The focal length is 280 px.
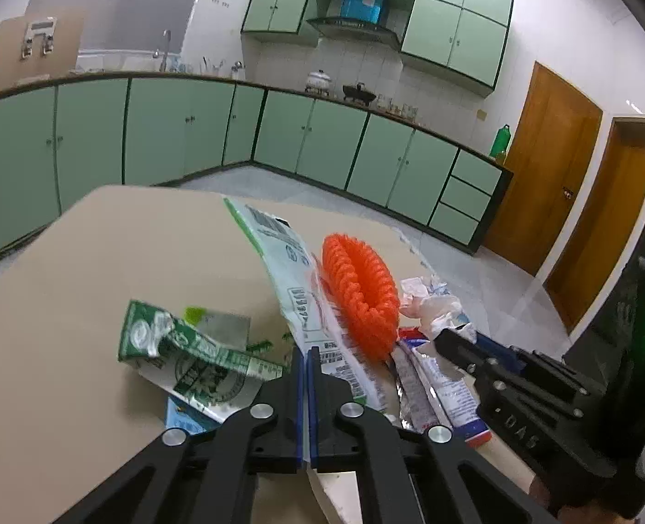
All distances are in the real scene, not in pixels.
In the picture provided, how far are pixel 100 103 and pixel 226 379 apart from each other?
151.3cm

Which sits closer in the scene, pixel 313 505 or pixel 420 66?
pixel 313 505

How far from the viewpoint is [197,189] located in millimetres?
1692

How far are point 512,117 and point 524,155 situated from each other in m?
0.36

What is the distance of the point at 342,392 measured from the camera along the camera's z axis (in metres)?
0.09

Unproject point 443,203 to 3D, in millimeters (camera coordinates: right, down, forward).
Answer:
(921, -455, 1978)

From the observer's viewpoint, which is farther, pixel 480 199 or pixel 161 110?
pixel 480 199

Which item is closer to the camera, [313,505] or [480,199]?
[313,505]

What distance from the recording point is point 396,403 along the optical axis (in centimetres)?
18.0

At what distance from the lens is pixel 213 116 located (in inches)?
66.76

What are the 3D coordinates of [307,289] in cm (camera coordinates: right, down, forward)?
(-0.8, 1.5, 14.9)

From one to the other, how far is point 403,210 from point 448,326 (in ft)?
6.81

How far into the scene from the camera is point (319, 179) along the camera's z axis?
2.28 m

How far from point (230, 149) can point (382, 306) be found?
2239 millimetres

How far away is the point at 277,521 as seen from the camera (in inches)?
3.98

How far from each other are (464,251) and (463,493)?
7.555 feet

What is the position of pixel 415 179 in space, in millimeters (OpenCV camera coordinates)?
(703, -632, 1988)

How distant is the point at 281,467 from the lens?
62 millimetres

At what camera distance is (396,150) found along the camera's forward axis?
6.405 feet

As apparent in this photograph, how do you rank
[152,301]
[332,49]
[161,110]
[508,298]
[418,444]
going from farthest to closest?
[332,49] > [508,298] > [161,110] > [152,301] > [418,444]

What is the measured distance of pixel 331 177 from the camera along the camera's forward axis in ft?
7.32

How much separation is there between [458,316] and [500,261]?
2577mm

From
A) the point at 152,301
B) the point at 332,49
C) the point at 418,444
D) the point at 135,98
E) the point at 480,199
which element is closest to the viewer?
the point at 418,444
